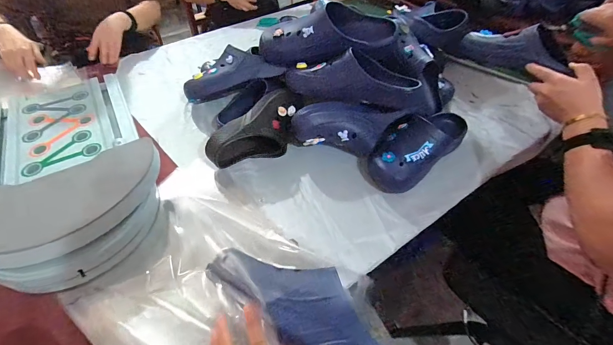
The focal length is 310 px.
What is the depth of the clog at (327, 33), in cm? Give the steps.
Edge pixels: (259, 40), (396, 24)
Actual size ≈ 30.5 cm
Size in the image = √((396 - 259)² + (40 - 24)²) = 138 px
Distance = focal length × actual size / size in the image = 310 × 30.5 / 138 = 68.5 cm
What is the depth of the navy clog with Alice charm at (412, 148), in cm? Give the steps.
Edge pixels: (373, 185), (452, 113)
Actual size ≈ 23.4 cm
Size in the image = √((452 - 373)² + (185 - 113)²) = 107 px
Distance = focal length × actual size / size in the image = 310 × 23.4 / 107 = 67.8 cm
